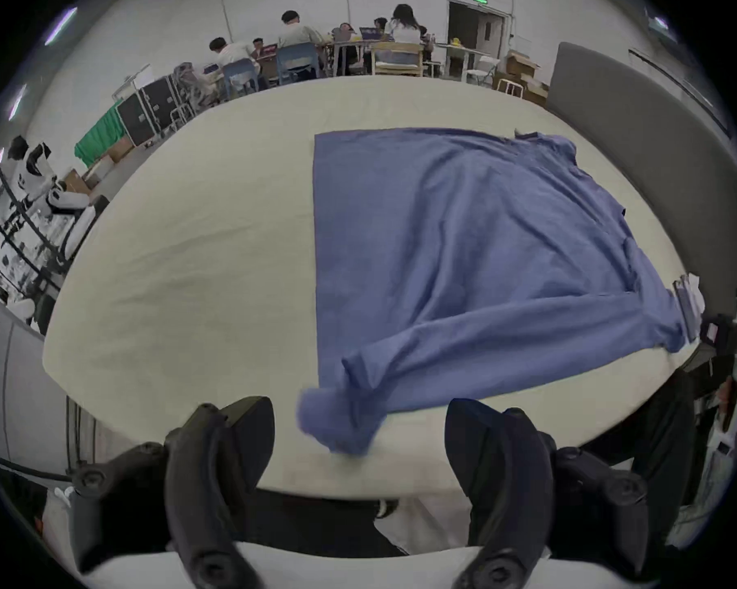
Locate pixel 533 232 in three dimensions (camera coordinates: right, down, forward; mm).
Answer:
(211, -80, 242)

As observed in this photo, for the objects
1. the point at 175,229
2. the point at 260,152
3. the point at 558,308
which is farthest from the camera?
the point at 260,152

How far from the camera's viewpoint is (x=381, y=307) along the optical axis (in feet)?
0.677

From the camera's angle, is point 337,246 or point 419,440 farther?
point 337,246

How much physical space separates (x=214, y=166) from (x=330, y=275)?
41.4 cm

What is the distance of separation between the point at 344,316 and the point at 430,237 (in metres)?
0.120

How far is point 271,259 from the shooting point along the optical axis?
0.237 meters

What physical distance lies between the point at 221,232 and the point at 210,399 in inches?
8.39

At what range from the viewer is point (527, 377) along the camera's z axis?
167 millimetres

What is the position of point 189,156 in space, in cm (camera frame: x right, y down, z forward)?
(-49.2, -38.6, 43.8)

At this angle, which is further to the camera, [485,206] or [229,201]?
[229,201]

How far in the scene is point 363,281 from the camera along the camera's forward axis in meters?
0.220

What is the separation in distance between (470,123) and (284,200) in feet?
1.620

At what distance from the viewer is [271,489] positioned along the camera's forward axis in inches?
5.17

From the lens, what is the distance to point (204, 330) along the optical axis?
0.197m

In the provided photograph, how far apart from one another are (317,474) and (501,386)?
0.543 feet

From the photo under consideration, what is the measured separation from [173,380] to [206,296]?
0.099 metres

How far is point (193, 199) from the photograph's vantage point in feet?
1.035

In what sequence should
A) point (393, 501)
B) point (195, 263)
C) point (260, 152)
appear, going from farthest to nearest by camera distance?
point (260, 152) → point (195, 263) → point (393, 501)

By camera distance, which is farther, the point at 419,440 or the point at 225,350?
the point at 225,350

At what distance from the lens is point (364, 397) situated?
0.537ft

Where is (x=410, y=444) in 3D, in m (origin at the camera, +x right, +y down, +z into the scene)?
(0.032, 0.114, 0.151)

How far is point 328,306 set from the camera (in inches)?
8.22
